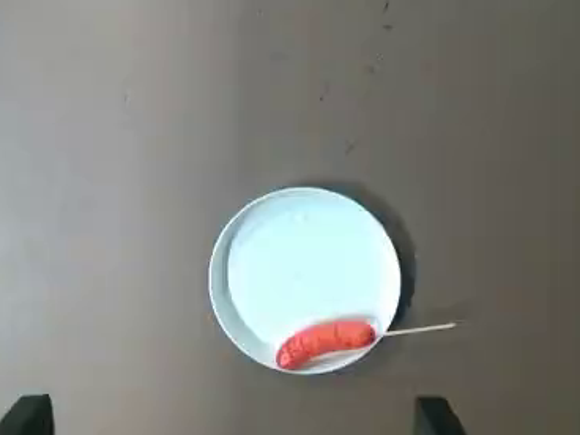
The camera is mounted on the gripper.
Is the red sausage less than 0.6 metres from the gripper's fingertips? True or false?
true

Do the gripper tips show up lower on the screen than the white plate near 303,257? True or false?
True.

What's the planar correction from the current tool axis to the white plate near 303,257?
It's 0.038 metres to the right and 0.064 metres down in the gripper's frame.

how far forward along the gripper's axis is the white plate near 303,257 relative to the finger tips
Roughly 0.438 metres ahead of the tips.

